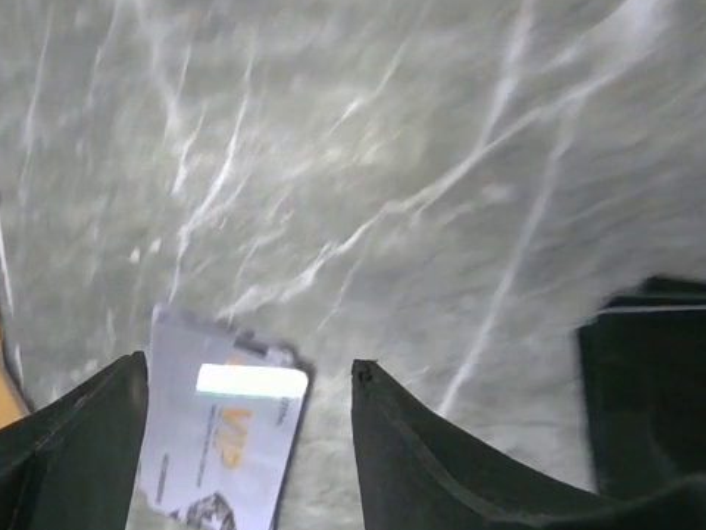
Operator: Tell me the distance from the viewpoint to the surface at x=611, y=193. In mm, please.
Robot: Somewhere near 184 millimeters.
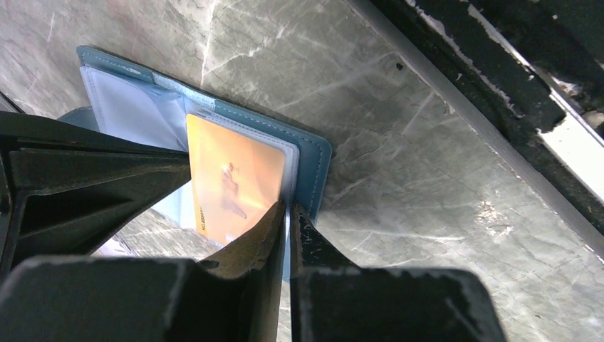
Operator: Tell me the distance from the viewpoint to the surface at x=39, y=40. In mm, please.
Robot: Somewhere near 205 millimeters.
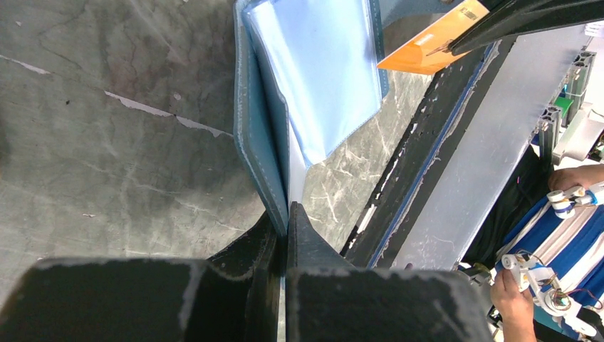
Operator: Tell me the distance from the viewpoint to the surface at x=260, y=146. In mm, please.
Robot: Somewhere near 100 millimeters.
